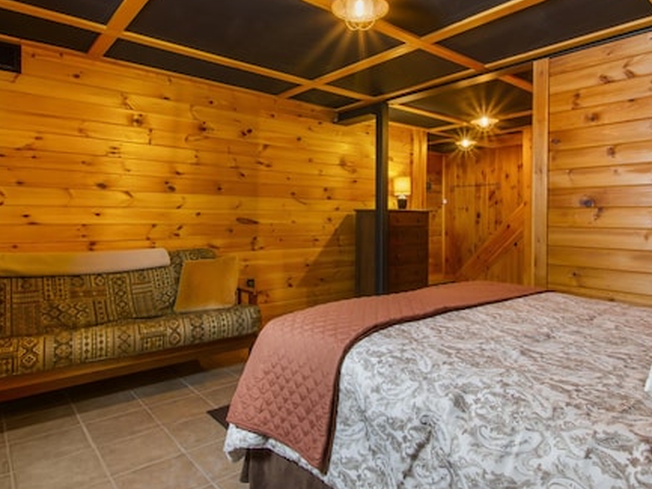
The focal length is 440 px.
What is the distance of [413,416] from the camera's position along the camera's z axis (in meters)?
1.17

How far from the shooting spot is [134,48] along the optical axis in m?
3.11

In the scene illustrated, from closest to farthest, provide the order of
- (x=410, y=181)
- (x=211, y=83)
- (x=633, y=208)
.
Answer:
1. (x=633, y=208)
2. (x=211, y=83)
3. (x=410, y=181)

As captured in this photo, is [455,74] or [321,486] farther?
[455,74]

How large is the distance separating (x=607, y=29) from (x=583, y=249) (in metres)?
1.39

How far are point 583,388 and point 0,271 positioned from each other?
3.18m

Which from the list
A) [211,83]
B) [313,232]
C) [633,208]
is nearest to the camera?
[633,208]

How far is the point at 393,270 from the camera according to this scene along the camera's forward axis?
4.53 meters

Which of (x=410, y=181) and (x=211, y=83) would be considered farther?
(x=410, y=181)

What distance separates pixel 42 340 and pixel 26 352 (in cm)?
10

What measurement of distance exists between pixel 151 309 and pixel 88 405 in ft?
2.34

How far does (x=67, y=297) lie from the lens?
296 centimetres

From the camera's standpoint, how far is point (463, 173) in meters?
6.97

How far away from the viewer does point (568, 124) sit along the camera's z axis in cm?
292

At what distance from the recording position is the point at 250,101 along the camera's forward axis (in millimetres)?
4126

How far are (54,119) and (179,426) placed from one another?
235 cm

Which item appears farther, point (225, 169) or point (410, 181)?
point (410, 181)

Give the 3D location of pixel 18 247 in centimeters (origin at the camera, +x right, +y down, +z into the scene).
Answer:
(-213, 1, 315)

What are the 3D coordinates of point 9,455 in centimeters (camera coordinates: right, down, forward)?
(-149, 99, 219)

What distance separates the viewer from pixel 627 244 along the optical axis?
268cm

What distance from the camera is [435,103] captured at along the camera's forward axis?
439cm

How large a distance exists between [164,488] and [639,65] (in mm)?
3425

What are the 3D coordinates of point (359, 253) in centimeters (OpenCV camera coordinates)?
(38, 9, 490)
